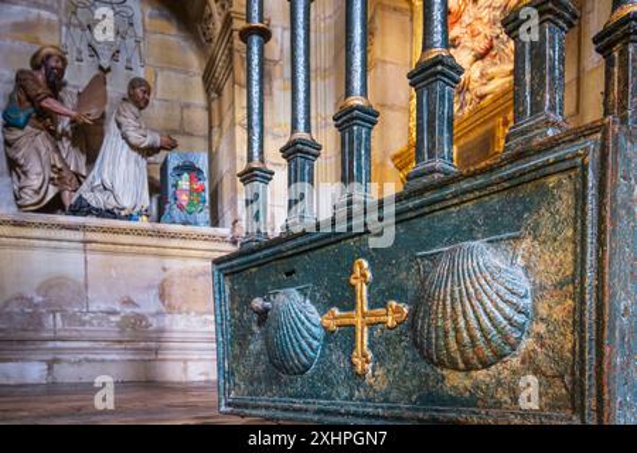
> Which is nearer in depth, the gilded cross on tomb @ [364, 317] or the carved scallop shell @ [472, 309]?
The nearer one is the carved scallop shell.
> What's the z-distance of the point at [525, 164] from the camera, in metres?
Roughly 1.081 metres.
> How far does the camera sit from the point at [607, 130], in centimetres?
About 100.2 centimetres.
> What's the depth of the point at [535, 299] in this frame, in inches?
It's roughly 42.3 inches from the lens.
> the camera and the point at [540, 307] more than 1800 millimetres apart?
No
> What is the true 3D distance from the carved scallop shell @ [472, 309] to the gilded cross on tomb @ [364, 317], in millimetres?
~231 millimetres
